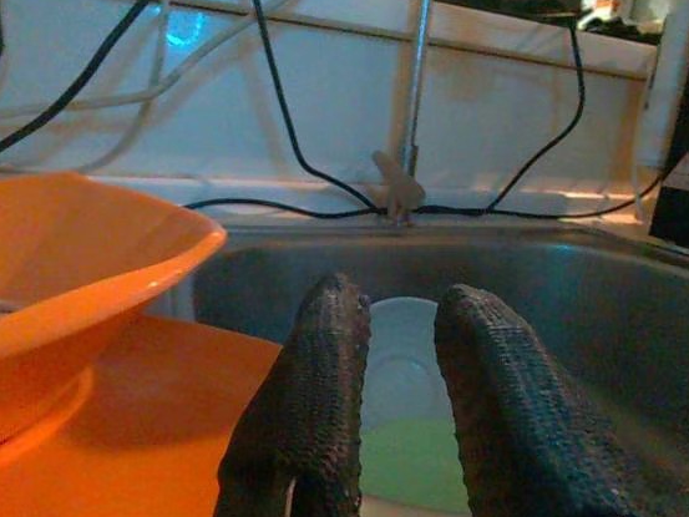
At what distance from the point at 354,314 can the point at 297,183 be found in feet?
1.59

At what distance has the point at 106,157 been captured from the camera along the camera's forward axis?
0.49 metres

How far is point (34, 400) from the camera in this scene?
0.15 meters

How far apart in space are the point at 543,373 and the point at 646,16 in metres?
0.77

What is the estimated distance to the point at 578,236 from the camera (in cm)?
60.5

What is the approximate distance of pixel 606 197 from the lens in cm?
72.8

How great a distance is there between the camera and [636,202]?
1.994ft

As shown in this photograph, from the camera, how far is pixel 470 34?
0.56m

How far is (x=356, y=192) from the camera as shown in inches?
22.25

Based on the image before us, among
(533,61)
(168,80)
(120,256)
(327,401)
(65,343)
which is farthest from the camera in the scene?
(533,61)

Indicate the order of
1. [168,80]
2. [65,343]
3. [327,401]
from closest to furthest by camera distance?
[327,401]
[65,343]
[168,80]

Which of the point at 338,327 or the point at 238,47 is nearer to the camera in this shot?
the point at 338,327

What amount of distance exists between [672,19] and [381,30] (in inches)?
12.79

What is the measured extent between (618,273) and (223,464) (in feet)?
1.88

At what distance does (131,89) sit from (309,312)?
0.47 metres

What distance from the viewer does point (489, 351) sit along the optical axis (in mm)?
73

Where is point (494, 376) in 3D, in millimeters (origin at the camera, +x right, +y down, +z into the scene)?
(21, 17, 69)

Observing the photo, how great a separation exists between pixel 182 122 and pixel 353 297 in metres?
0.47

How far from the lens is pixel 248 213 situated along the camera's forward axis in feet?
1.78

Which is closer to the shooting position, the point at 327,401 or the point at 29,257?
the point at 327,401

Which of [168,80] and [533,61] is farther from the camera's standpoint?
[533,61]

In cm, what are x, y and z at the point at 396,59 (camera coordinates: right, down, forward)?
(5.7, -22.0, 55.2)

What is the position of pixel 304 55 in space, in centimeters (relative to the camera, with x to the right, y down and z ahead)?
(-4.3, -21.1, 52.3)
